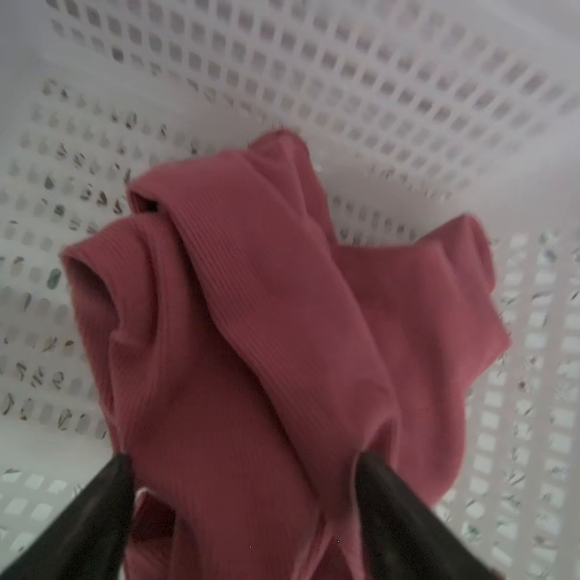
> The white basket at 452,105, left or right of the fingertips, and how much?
right: 3.8 in
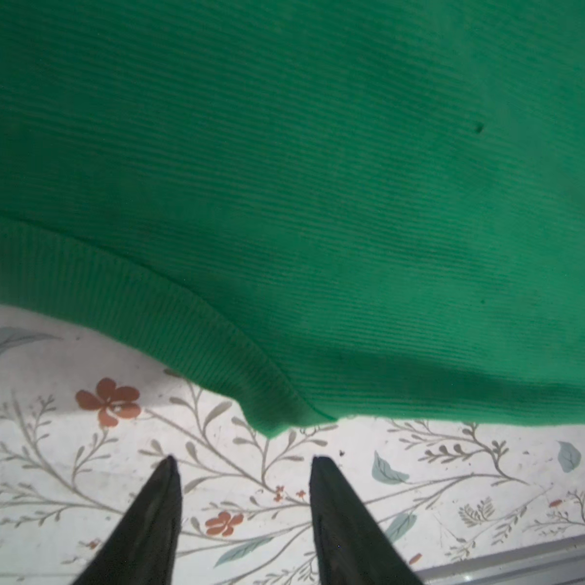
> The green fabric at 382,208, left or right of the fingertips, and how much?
right: 1.5 in
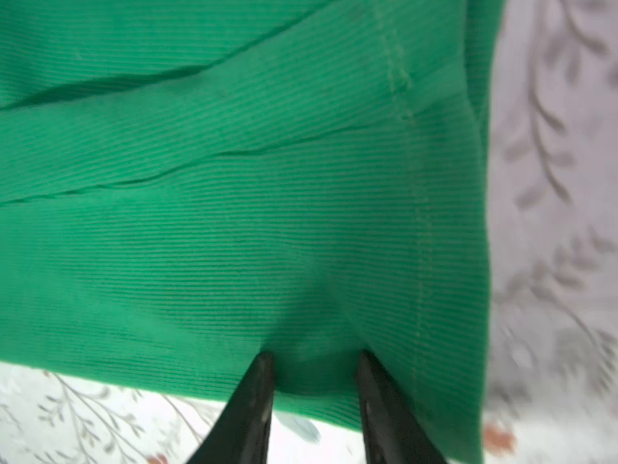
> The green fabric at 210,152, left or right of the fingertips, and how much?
left: 1.2 in
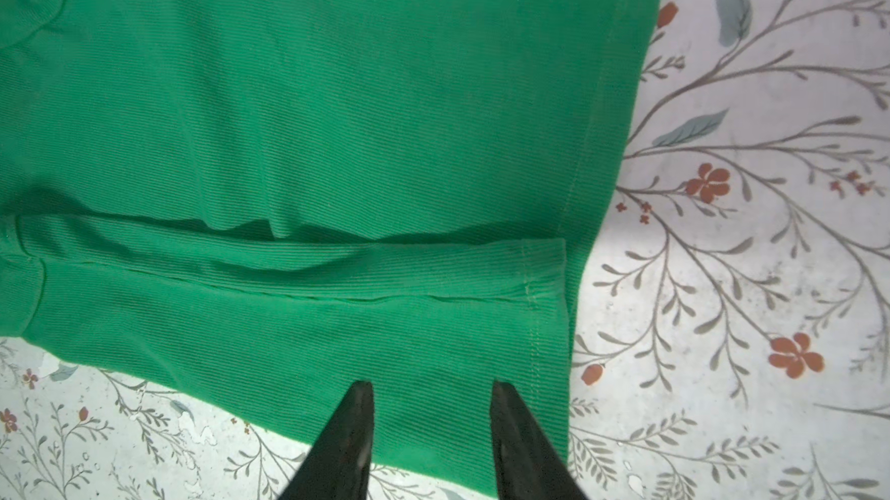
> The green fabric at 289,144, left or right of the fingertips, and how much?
left: 2.8 in
